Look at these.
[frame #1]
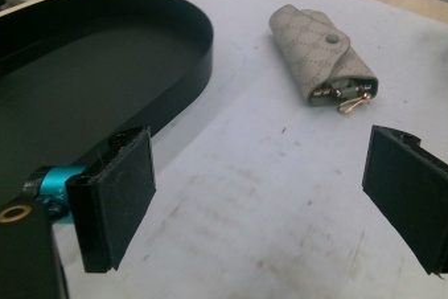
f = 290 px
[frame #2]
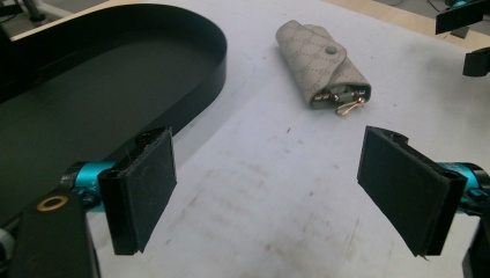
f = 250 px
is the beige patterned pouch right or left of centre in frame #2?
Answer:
Right
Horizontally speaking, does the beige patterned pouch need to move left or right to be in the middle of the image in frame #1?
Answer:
Left
